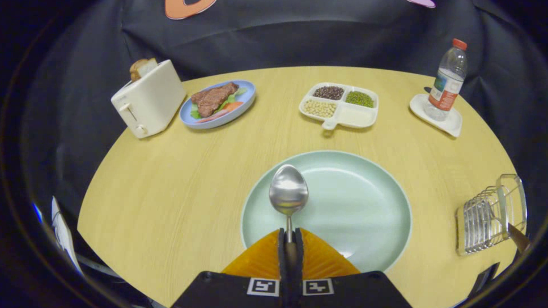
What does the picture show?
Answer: A gripper holds a metal spoon over a pale green plate on a wooden table, with a toaster, a plate of meat, a divided dish, a bottle and a wire rack around it.
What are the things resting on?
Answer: A light wooden table.
Which has the lower depth value, the surface at (172, 56) or the surface at (362, 234)? Tell me briefly.
Answer: Looks like the surface at (362, 234).
I'm wondering how far the surface at (202, 140) is from the green plate @ (360, 209). Tell me briefly.
Answer: Looks like 12.9 inches.
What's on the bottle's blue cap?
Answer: The bottle's cap is red, not blue.
